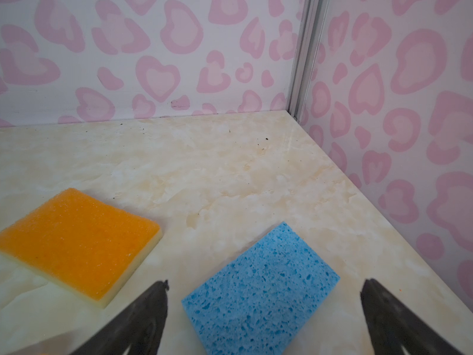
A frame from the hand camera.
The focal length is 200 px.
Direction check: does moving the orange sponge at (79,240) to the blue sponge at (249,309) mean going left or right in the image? Right.
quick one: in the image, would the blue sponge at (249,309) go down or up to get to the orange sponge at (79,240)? Up.
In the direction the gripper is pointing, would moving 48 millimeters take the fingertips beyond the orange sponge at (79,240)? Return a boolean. False
